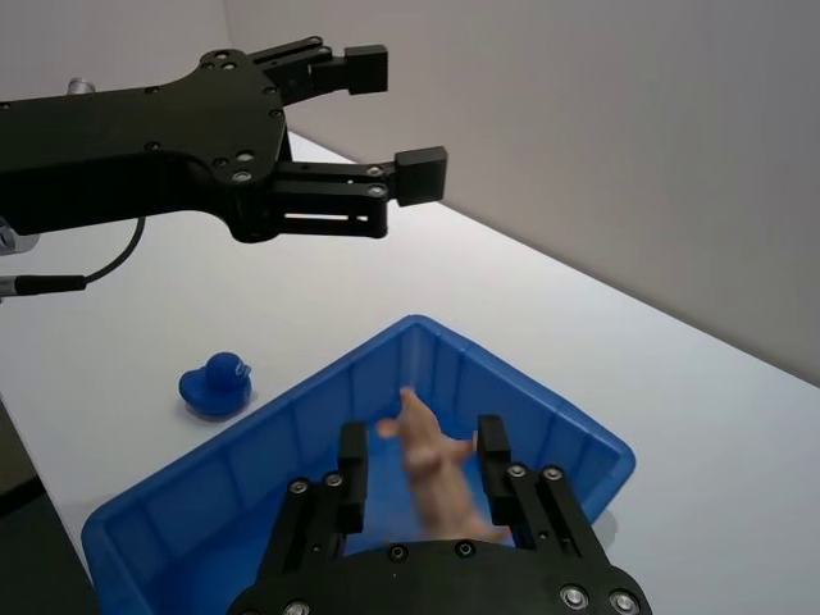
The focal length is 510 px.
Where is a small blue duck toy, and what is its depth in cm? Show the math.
Location: (214, 381)
Edge pixels: (188, 407), (249, 369)
Apparent size = √((249 − 188)² + (407 − 369)²) = 72 px
True size ≈ 5.2 cm
Depth = focal length × true size ÷ apparent size = 510 × 5.2 ÷ 72 = 36.8 cm
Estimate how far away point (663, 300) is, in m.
0.512
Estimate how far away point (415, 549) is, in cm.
11.2
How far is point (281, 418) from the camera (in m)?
0.306
